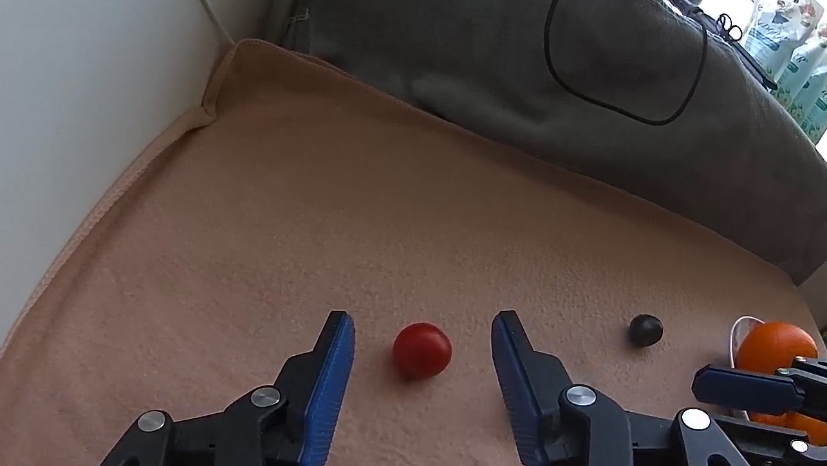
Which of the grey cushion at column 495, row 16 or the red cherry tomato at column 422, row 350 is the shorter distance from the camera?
the red cherry tomato

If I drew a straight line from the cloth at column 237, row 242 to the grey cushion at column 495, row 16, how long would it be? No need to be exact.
241 mm

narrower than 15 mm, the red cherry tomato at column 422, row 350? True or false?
false

